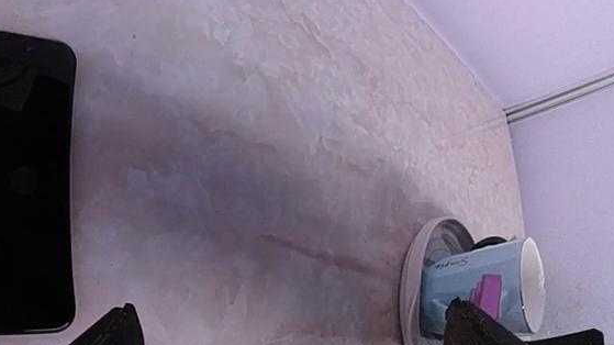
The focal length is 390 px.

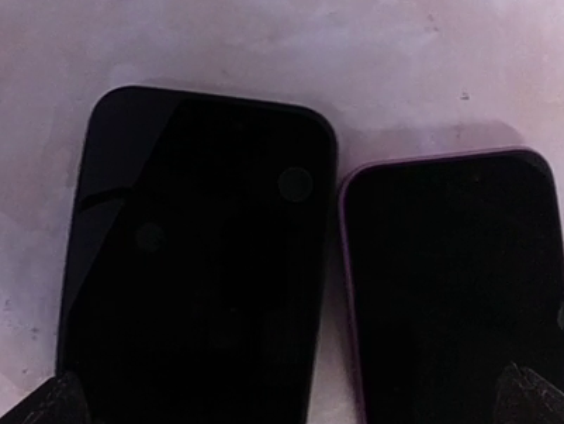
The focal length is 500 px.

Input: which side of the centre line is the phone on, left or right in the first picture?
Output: Left.
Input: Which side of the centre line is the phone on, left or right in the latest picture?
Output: Right.
